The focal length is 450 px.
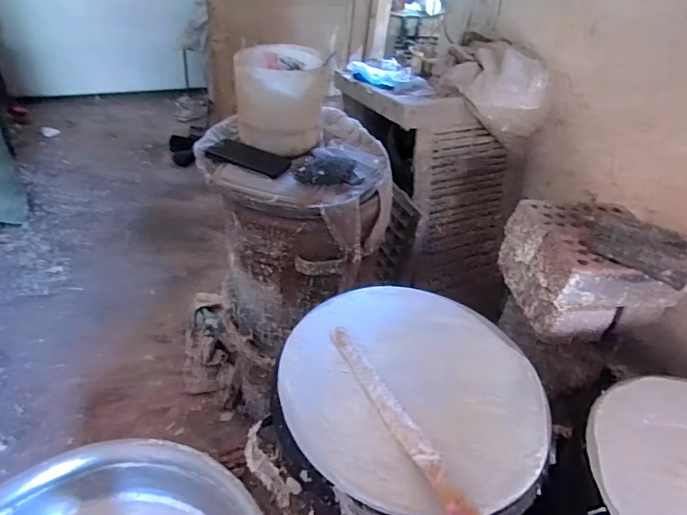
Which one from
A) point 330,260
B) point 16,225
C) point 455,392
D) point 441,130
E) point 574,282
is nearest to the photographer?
point 455,392

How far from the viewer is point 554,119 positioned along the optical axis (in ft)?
4.03

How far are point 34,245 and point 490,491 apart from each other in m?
2.13

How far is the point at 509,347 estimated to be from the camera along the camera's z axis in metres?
0.69

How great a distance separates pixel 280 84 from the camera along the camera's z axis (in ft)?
2.83

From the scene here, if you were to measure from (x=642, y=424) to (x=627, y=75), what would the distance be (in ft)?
2.67

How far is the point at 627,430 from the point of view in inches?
23.75

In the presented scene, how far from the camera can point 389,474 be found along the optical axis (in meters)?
0.52

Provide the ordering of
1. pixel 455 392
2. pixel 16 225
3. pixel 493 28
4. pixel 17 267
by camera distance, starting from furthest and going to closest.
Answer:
pixel 16 225
pixel 17 267
pixel 493 28
pixel 455 392

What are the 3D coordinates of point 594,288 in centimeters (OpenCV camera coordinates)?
(42.7, 5.3, 75.9)

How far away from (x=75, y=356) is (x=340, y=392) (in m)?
1.43

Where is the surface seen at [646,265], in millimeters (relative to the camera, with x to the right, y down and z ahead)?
(499, 14, 736)

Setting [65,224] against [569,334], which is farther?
[65,224]

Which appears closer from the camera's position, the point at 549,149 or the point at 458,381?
the point at 458,381

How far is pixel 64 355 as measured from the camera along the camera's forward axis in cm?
161.5

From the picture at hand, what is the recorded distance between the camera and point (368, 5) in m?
2.30

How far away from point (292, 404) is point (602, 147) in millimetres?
1008

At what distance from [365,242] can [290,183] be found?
190 millimetres

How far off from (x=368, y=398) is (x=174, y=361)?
128.0 centimetres

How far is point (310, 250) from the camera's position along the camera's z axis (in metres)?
0.87

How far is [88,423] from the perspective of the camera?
56.25 inches

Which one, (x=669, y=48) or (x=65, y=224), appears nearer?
(x=669, y=48)

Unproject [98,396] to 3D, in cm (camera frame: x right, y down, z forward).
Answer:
(-83.1, 47.2, 151.8)
